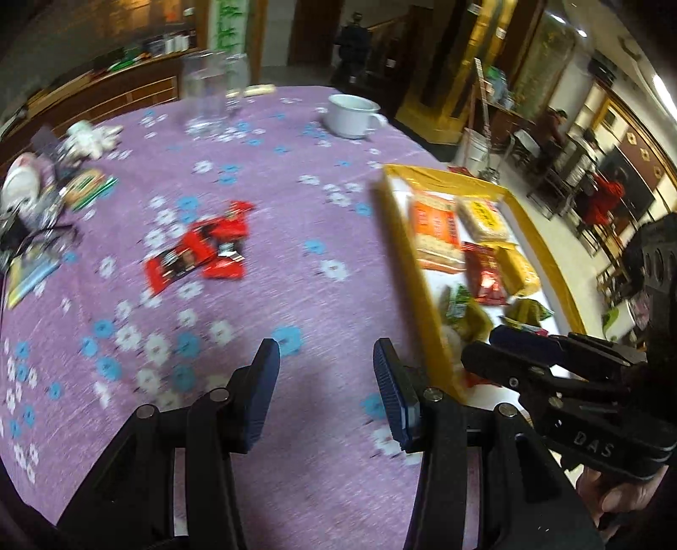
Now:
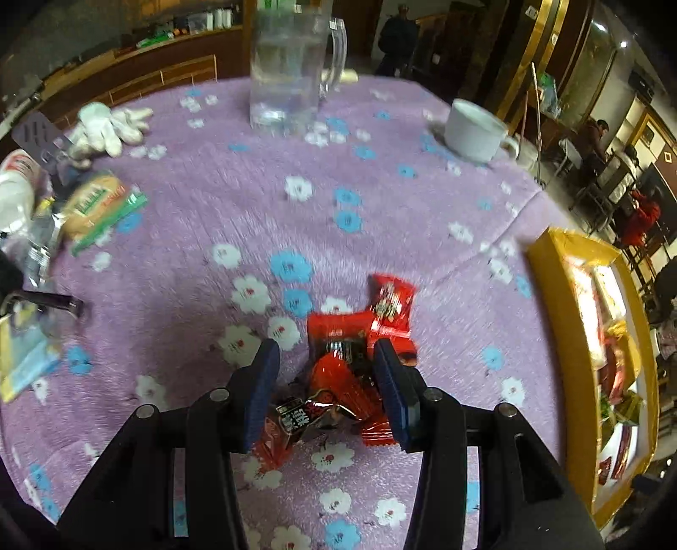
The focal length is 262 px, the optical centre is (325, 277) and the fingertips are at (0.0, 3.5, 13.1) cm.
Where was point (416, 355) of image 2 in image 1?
[245, 241]
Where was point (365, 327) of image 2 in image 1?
[214, 222]
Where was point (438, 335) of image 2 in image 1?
[267, 231]
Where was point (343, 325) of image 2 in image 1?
[205, 224]
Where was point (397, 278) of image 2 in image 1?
[243, 202]
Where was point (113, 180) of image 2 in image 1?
[96, 171]
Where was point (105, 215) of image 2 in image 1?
[92, 190]
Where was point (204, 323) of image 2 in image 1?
[139, 230]
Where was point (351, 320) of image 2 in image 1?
[209, 222]
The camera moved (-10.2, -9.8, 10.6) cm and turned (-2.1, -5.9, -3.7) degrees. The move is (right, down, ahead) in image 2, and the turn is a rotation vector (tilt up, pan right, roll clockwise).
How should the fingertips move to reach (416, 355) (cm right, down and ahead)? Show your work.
Same point in image 1: (245, 241)
Lens distortion: too large to triangulate
Estimated depth ≈ 14.0 cm
Right of the camera ≈ 5.2 cm
Down from the camera ≈ 4.5 cm
Offset = (right, down, depth) − fingertips = (5.2, 4.5, 14.0) − (0.0, 3.5, 13.1) = (5.2, 1.0, 0.9) cm
Would closing now pinch that exact spot? no
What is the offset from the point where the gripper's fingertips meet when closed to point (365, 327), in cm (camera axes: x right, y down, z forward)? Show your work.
Same point in image 1: (214, 222)
Lens distortion: too large to triangulate
Estimated depth ≈ 14.3 cm
Right of the camera = (x − centre x) × depth ÷ focal length = (365 − 325) × 14.3 ÷ 262 = 2.2 cm
Down from the camera = (y − centre y) × depth ÷ focal length = (327 − 277) × 14.3 ÷ 262 = 2.7 cm
Offset = (right, down, depth) − fingertips = (2.2, 2.7, 14.3) − (0.0, 3.5, 13.1) = (2.2, -0.8, 1.2) cm
Would closing now pinch that exact spot? maybe
